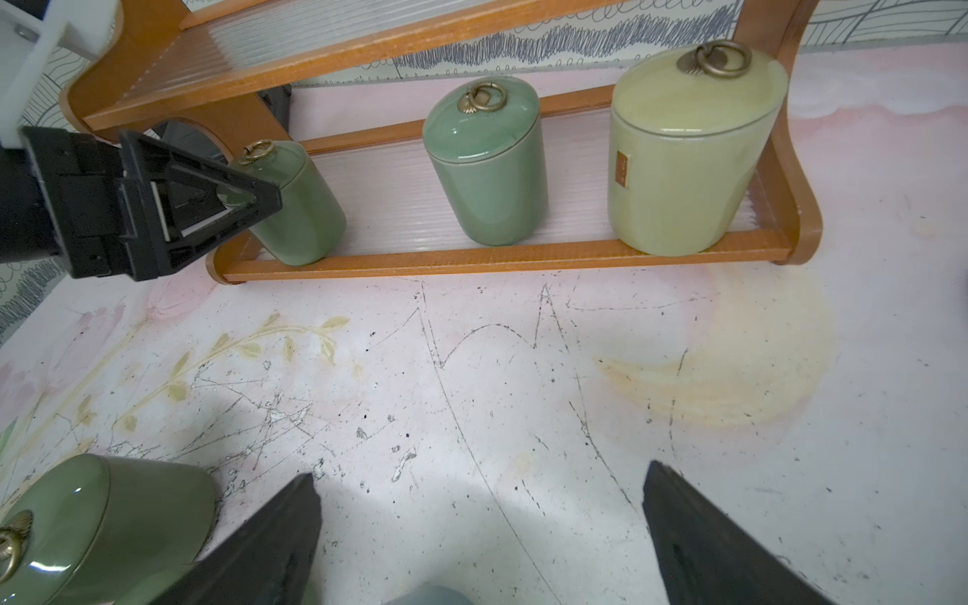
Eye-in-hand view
Should the TCP slide left or right to align with the sage green canister near [300, 234]? Left
How much approach distance remains between the fingertips and the small brown tag near [620, 158]? 5.8 inches
Please state the horizontal and vertical adjustment that aligns the gripper's axis with the small brown tag near [620, 158]. Right by 3.1 inches and up by 2.6 inches
